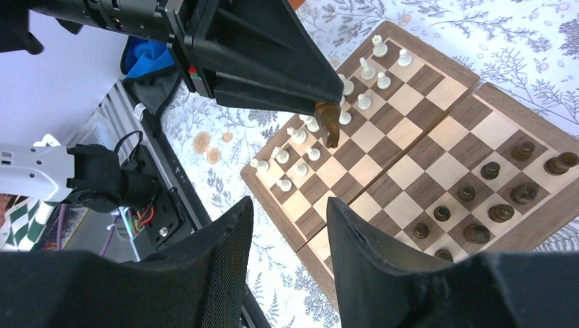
the point at 482,95 distance from lens (m):
0.311
the point at 382,195 distance from lens (m):
0.333
the point at 465,240 distance from lens (m):
0.289
the point at 360,185 distance from lens (m):
0.346
the point at 181,301 distance from lens (m):
0.055
the point at 317,200 distance from lens (m):
0.365
lens-to-point at 205,161 distance (m):
0.494
